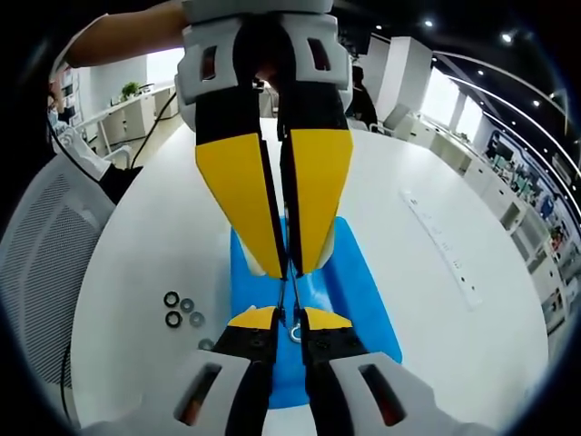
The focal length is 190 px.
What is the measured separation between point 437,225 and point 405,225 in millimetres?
101

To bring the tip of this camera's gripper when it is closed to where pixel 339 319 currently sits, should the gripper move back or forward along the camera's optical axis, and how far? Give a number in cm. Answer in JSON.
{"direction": "back", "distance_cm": 3.7}

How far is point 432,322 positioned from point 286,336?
18.8 cm

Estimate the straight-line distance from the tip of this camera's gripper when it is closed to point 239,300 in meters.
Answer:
0.061

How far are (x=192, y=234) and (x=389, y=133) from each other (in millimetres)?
2114

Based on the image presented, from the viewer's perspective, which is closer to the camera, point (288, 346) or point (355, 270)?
point (288, 346)

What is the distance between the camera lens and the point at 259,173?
57mm

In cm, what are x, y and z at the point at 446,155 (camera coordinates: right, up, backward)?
(231.4, 99.5, -207.0)

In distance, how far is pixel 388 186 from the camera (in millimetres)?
387

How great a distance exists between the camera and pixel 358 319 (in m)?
0.163

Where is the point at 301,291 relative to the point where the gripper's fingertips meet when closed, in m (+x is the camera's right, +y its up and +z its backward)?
(0.006, -0.011, -0.069)

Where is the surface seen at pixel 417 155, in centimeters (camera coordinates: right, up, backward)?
(51.1, 27.1, -63.2)

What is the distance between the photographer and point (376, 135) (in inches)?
27.34

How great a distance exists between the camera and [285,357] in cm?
14.2

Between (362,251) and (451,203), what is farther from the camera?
(451,203)

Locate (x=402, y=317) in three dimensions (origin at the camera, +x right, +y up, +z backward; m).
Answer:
(0.131, -0.113, -0.180)

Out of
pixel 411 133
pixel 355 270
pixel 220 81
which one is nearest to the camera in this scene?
pixel 220 81

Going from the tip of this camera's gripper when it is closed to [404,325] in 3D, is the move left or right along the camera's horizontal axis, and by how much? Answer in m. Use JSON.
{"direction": "right", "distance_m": 0.127}

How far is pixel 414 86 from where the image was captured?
2628 mm

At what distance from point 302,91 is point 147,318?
228mm

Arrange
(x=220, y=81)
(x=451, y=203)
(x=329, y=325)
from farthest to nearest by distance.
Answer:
(x=451, y=203) → (x=329, y=325) → (x=220, y=81)

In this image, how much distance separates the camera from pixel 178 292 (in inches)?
6.69

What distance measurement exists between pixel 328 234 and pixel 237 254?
128 millimetres

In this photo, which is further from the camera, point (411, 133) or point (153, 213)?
point (411, 133)

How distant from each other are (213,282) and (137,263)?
0.110 metres

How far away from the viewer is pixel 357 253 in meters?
0.178

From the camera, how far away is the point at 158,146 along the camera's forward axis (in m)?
1.959
